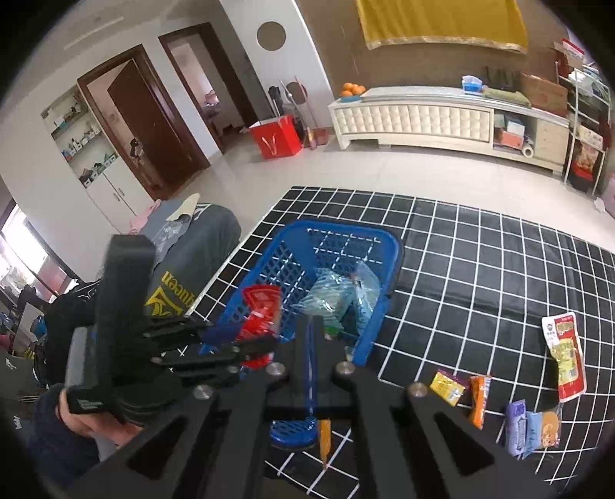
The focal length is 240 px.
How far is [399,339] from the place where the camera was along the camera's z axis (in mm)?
309

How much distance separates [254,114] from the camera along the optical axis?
122.61 inches

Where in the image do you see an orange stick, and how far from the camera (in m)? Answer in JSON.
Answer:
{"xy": [478, 399], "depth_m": 0.190}

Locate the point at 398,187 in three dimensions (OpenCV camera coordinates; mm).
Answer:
(501, -409, 1207)

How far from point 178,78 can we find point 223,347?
333.0 centimetres

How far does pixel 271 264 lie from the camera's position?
0.342 meters

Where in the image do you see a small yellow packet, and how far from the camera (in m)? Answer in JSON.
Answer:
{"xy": [447, 385], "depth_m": 0.235}

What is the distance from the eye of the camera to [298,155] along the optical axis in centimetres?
190.3

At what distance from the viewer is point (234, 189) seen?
1917 millimetres

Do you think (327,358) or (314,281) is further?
(314,281)

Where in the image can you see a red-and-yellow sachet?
[563,355]

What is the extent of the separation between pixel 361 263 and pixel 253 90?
141.49 inches

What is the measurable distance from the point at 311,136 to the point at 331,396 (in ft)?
7.074

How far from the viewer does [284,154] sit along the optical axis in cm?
193.9

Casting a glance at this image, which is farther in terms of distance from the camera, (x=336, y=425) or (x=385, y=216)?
(x=385, y=216)

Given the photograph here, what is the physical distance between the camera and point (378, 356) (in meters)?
0.305

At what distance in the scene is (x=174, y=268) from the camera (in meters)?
0.683

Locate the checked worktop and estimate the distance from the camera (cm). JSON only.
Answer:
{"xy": [480, 261], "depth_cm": 33.1}

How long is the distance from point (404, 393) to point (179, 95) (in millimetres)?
3318

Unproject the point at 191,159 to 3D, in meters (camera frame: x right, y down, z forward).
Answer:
(-1.566, -1.364, 2.662)

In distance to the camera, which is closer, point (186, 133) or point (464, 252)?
point (464, 252)
